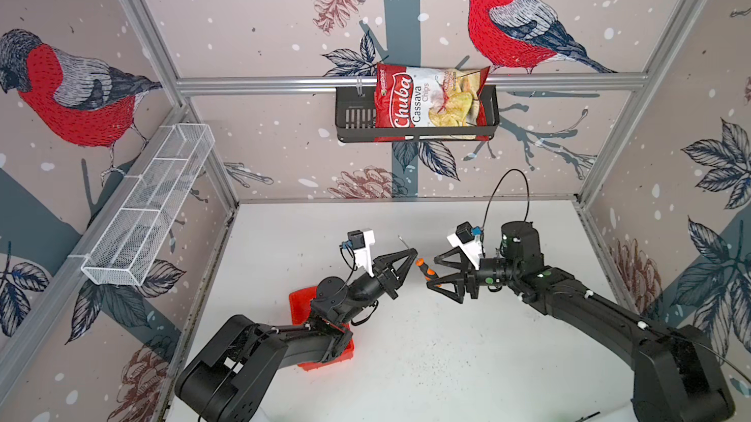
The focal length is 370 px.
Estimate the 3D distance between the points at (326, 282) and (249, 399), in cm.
24.0
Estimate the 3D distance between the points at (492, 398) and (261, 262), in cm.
71.7
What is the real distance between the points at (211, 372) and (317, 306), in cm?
20.3
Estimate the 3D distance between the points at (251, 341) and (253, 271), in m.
0.58
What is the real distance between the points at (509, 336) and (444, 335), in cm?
16.3
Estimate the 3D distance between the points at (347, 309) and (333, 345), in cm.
6.8
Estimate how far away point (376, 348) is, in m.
0.91
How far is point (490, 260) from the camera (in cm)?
74.5
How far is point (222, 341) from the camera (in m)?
0.49
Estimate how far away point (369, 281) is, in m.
0.72
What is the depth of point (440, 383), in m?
0.85
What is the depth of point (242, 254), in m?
1.10
